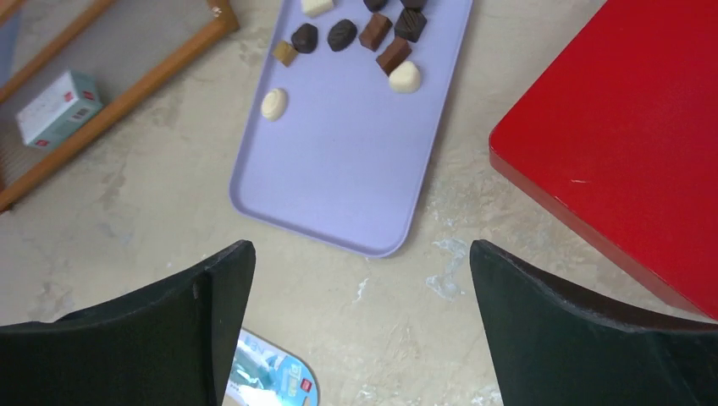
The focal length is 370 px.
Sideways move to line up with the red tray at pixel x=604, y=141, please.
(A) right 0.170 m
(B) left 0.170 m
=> A
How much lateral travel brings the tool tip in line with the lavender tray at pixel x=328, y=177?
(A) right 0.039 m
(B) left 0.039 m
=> B
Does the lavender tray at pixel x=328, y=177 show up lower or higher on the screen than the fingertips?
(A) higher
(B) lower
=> A
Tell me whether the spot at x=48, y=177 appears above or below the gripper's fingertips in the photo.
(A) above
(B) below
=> A
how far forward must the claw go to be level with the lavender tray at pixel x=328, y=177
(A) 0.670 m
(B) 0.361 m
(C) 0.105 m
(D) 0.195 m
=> D
